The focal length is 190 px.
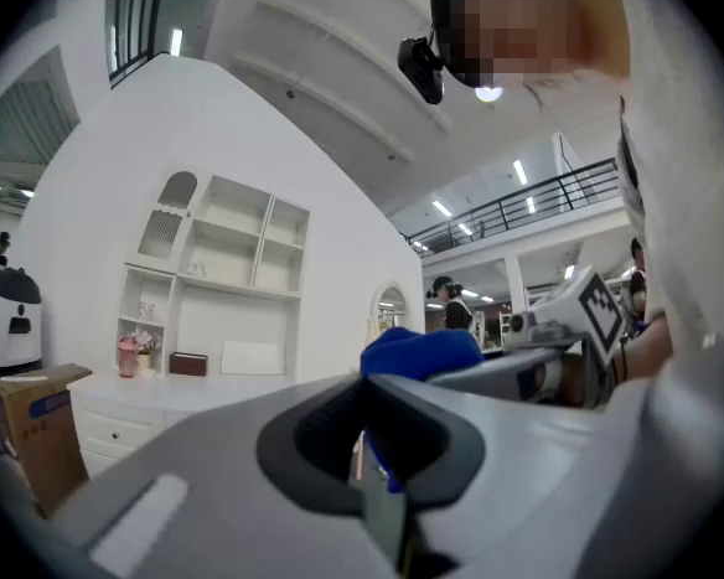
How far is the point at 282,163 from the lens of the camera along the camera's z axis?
138.7 cm

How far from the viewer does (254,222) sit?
1.212 m

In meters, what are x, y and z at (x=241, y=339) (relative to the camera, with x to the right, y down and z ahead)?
(-0.773, 0.323, 1.057)

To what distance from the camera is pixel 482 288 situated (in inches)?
189.91

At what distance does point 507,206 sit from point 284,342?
15.280ft

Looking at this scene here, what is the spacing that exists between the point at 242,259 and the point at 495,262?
4.195m

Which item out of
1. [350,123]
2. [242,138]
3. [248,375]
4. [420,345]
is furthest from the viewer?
[350,123]

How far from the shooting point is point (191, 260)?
915 mm

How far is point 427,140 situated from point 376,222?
427.9cm

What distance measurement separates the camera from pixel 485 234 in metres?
3.802

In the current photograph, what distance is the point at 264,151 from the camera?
1.286 m

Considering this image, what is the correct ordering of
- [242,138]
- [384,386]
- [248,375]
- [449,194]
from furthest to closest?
[449,194] → [242,138] → [248,375] → [384,386]

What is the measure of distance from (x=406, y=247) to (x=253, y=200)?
1801 millimetres

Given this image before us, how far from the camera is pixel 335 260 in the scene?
1.596 metres

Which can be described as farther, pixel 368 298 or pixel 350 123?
pixel 350 123

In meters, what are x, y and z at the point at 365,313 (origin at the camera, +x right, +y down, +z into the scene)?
(0.029, 0.221, 1.734)

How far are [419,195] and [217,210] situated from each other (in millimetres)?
5165

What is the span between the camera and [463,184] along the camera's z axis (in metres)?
4.392

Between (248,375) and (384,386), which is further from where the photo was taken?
(248,375)

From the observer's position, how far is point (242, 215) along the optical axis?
115.6 centimetres

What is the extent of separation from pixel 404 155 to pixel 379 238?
4183 millimetres

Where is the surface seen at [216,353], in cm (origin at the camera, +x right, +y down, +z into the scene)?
(-89.1, 40.3, 94.5)

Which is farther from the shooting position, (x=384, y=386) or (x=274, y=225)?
(x=274, y=225)
